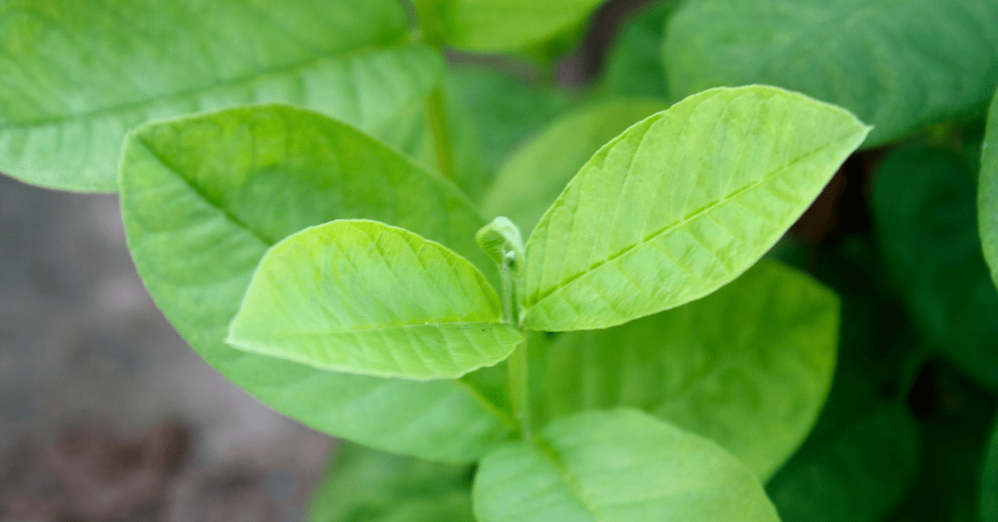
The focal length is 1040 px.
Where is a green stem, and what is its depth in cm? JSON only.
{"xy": [520, 388], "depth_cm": 18.7}
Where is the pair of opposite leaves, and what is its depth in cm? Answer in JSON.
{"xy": [572, 255], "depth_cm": 15.4}
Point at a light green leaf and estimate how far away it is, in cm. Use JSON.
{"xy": [264, 203], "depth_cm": 17.1}
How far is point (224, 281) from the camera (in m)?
0.17
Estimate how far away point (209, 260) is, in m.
0.17
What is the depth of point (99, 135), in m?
0.18
